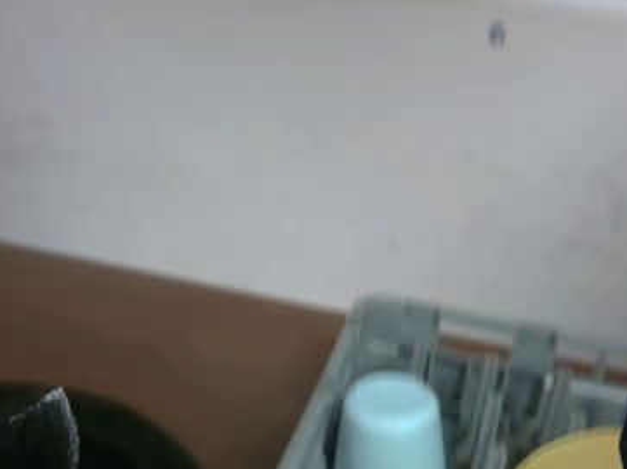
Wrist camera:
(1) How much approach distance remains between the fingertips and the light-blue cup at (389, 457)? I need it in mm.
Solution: 157 millimetres
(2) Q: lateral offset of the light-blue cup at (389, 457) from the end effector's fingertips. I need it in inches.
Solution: 1.0 inches right
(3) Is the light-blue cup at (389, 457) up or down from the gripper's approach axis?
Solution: down
